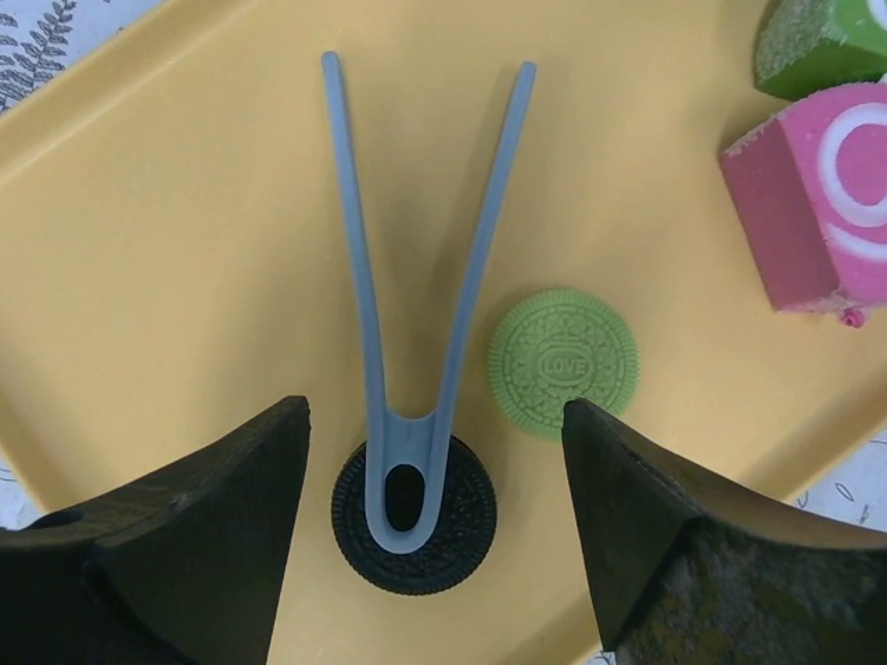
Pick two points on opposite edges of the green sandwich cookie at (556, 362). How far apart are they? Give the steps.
Real size ≈ 4.3 cm
Edge pixels: (492, 389), (629, 332)
Size in the image = √((629 - 492)² + (389 - 332)²) = 148 px
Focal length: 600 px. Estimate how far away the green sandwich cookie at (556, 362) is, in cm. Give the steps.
Distance from the camera = focal length × real size / size in the image = 600 × 4.3 / 148 = 17.4 cm
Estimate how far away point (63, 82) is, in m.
0.169
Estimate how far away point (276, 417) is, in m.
0.126
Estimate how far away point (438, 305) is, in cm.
17.9
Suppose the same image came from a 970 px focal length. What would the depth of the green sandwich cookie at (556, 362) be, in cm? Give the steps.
Distance from the camera = focal length × real size / size in the image = 970 × 4.3 / 148 = 28.2 cm
